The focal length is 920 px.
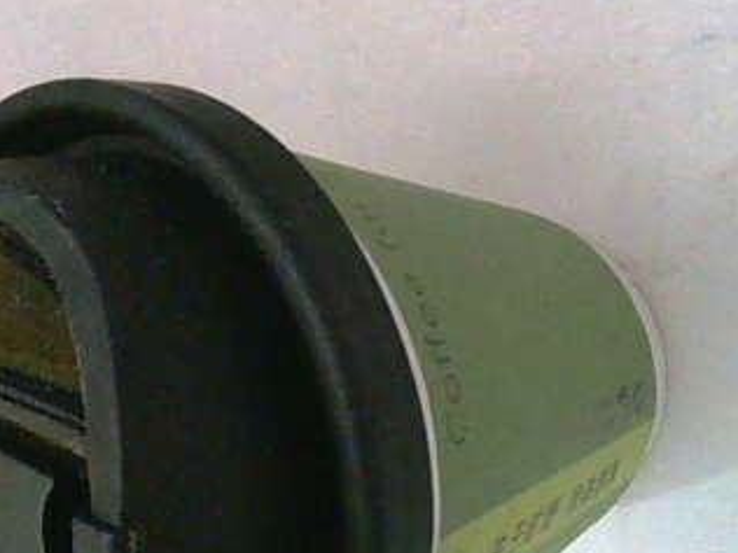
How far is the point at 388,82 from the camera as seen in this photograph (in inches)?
8.11

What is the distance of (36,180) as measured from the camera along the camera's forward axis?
0.083 m

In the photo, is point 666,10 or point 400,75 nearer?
point 666,10

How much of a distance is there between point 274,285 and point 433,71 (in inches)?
4.95

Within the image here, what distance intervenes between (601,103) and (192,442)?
12.7cm

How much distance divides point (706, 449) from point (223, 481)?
0.118 metres

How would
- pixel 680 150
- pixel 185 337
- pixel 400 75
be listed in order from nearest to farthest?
pixel 185 337 → pixel 680 150 → pixel 400 75

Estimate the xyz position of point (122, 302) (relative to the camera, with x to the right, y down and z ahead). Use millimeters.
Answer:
(-20, 2, 74)

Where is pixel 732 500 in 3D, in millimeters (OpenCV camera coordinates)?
(62, 39, 166)

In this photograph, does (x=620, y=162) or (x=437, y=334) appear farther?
(x=620, y=162)

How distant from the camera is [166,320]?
2.99 inches

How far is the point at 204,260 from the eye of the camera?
0.082 metres

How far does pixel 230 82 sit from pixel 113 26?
0.051 metres

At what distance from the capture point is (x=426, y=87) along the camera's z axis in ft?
0.658

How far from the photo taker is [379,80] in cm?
20.8

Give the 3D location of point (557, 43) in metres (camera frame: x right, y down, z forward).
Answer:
(0.034, -0.043, 0.184)

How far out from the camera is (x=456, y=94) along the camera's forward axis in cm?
19.7

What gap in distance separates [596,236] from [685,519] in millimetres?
53

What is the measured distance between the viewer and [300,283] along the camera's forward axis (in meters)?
0.079

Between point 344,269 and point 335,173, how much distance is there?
2.8 cm

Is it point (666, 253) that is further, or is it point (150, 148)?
point (666, 253)

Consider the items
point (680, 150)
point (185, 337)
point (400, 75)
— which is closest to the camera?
point (185, 337)

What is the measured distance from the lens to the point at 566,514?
0.132m
